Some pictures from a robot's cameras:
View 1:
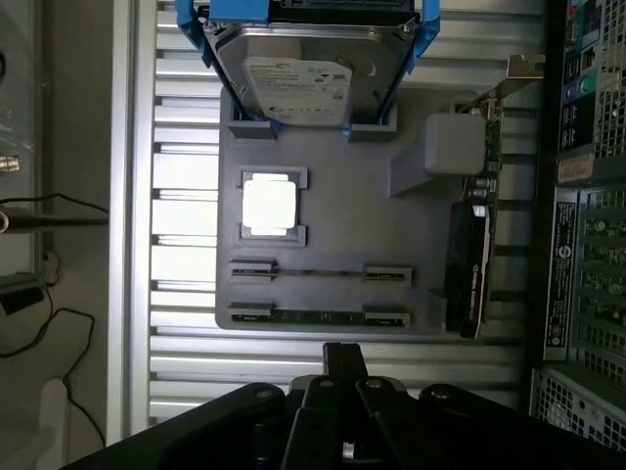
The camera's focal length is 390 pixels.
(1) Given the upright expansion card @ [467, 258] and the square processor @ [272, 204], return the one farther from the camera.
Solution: square processor
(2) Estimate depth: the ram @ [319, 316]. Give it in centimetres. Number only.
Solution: 32
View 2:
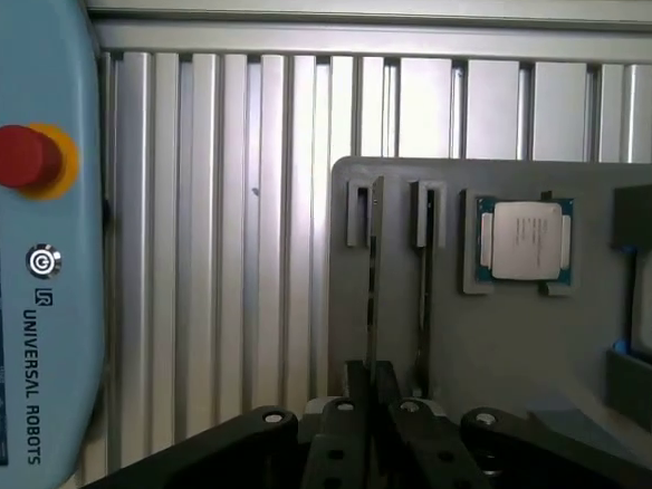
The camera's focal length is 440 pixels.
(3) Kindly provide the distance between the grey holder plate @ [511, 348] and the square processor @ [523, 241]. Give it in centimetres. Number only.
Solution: 6
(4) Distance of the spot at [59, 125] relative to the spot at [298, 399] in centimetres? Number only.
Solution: 19
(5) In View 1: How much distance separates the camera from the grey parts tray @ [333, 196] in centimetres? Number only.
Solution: 32
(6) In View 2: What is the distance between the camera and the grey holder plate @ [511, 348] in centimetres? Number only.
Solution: 25
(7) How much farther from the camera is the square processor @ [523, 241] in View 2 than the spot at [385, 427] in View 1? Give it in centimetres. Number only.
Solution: 15
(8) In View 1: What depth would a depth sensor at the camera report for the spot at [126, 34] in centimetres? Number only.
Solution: 32
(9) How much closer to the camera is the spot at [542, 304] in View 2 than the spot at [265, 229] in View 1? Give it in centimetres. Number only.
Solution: 6
